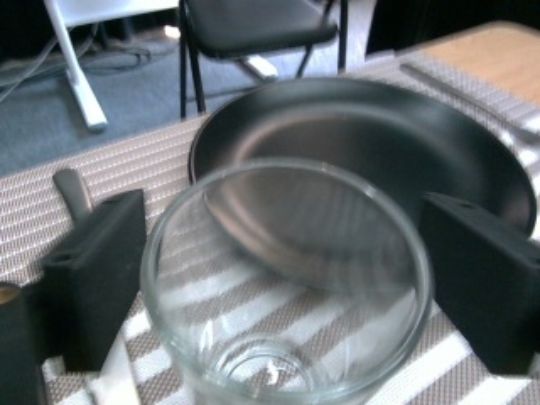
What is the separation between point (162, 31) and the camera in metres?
1.897

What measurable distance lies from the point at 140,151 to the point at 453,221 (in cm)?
24.6

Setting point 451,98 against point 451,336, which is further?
point 451,98

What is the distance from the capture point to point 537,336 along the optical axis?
72mm

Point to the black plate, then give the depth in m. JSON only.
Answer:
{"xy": [361, 144], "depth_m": 0.280}

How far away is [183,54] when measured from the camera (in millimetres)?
997

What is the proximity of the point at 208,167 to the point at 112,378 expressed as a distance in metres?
0.135

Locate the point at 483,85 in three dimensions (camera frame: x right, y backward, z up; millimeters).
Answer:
(209, -371, 115)

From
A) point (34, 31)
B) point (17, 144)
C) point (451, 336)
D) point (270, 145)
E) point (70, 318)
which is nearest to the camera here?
point (70, 318)

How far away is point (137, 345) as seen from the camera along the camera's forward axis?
0.576ft

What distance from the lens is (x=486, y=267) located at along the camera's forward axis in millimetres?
78

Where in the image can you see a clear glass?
(287, 286)

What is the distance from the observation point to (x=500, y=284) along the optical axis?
0.076 meters

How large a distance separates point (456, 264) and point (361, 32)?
6.555 feet

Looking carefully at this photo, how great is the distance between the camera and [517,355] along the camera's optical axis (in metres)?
0.074

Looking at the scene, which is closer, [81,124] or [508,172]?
[508,172]

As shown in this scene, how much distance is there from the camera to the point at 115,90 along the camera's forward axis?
1505mm

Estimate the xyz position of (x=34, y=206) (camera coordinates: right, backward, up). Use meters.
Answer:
(-0.159, -0.237, -0.003)

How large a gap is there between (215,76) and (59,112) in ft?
2.111
